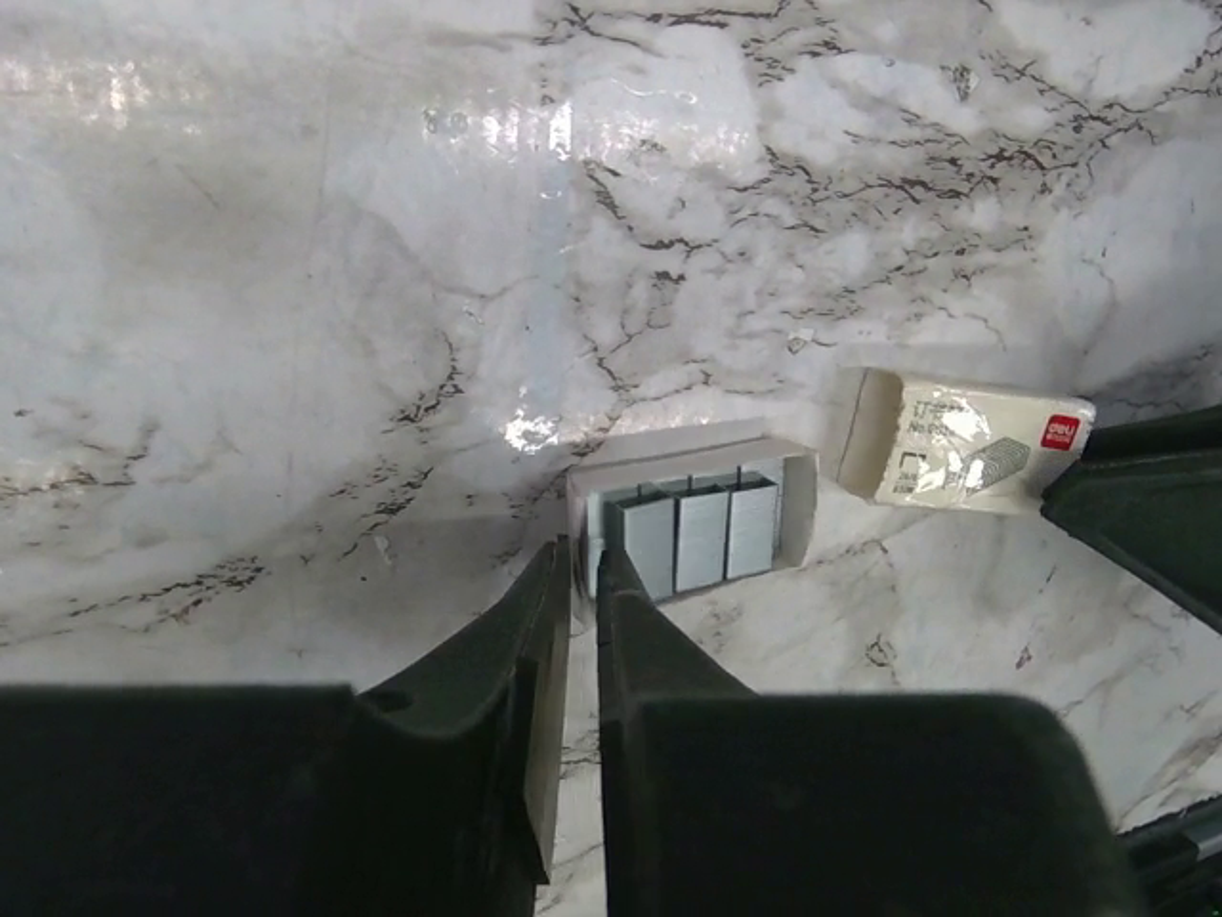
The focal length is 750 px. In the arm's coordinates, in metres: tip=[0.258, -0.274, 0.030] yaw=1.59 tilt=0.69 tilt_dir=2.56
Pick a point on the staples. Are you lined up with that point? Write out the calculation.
Staples: at (699, 532)
Where the gripper would land if it went straight down: (556, 533)
Offset right in the image ≈ 0.028 m
Offset up in the image ≈ 0.000 m
Image right, in the arm's axes = (cos(yaw), sin(yaw)) = (cos(1.59), sin(1.59)) = (-0.019, 1.000)
Image up, in the arm's axes = (-sin(yaw), cos(yaw)) = (-1.000, -0.019)
Move = offset right × image right + offset up × image up = 0.028 × (-0.019, 1.000) + 0.000 × (-1.000, -0.019) = (-0.001, 0.028) m
Target = tip + move = (0.258, -0.274) + (-0.001, 0.028) = (0.257, -0.246) m
Length of the move = √((-0.001)² + 0.028²) = 0.028 m
Lined up (within 0.02 m)? 0.028 ≥ 0.02, so no
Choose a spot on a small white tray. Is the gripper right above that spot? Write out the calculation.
Small white tray: at (795, 491)
Where the gripper would land if it went straight down: (556, 533)
Offset right in the image ≈ 0.053 m
Offset up in the image ≈ 0.006 m
Image right, in the arm's axes = (cos(yaw), sin(yaw)) = (cos(1.59), sin(1.59)) = (-0.019, 1.000)
Image up, in the arm's axes = (-sin(yaw), cos(yaw)) = (-1.000, -0.019)
Move = offset right × image right + offset up × image up = 0.053 × (-0.019, 1.000) + 0.006 × (-1.000, -0.019) = (-0.007, 0.053) m
Target = tip + move = (0.258, -0.274) + (-0.007, 0.053) = (0.251, -0.221) m
Length of the move = √((-0.007)² + 0.053²) = 0.053 m
Lined up (within 0.02 m)? 0.053 ≥ 0.02, so no
